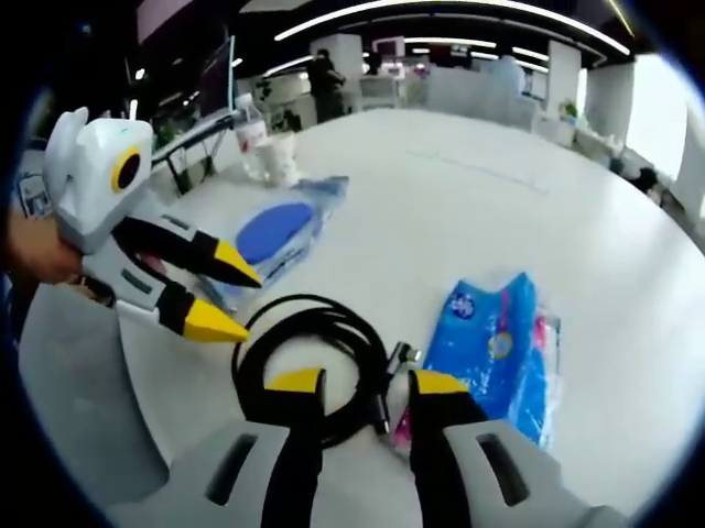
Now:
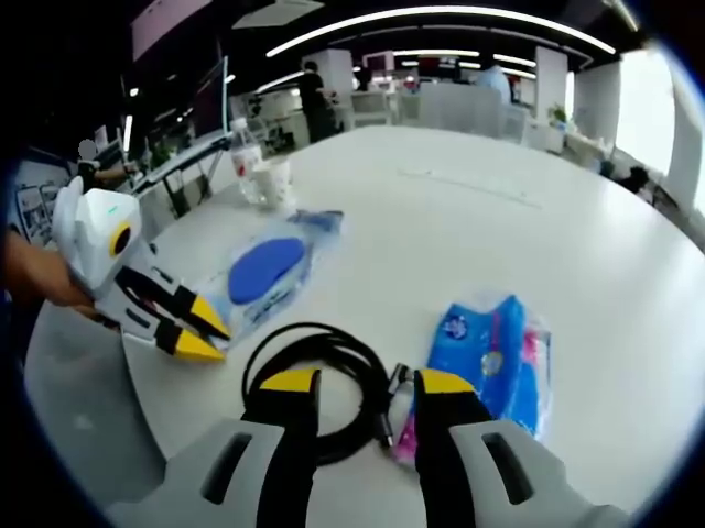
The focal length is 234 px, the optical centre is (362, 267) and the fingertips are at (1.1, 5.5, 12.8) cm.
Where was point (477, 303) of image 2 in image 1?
[486, 281]
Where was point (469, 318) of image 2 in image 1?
[476, 297]
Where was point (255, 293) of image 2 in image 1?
[265, 253]
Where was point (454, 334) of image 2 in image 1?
[460, 313]
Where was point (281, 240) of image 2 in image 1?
[288, 205]
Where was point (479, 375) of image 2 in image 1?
[486, 358]
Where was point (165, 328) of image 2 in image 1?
[172, 295]
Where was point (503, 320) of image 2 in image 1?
[513, 300]
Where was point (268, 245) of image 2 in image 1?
[276, 210]
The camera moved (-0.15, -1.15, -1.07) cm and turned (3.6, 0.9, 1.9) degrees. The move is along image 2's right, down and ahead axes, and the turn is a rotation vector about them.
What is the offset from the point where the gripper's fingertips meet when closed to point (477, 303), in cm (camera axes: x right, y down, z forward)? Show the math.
Same point in image 1: (486, 281)
Lens distortion: too large to triangulate
Depth ≈ 20.1 cm
Right of the camera ≈ 10.9 cm
Down from the camera ≈ 3.3 cm
Offset = (right, down, depth) - fingertips = (10.9, 3.3, 20.1) - (1.1, 5.5, 12.8) = (9.8, -2.2, 7.3) cm
Would the fingertips close on that exact spot? no
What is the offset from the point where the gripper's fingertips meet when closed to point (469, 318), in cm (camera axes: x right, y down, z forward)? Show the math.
Same point in image 1: (476, 297)
Lens distortion: too large to triangulate
Depth ≈ 17.6 cm
Right of the camera ≈ 8.9 cm
Down from the camera ≈ 4.2 cm
Offset = (right, down, depth) - fingertips = (8.9, 4.2, 17.6) - (1.1, 5.5, 12.8) = (7.8, -1.3, 4.8) cm
Would the fingertips close on that exact spot? no
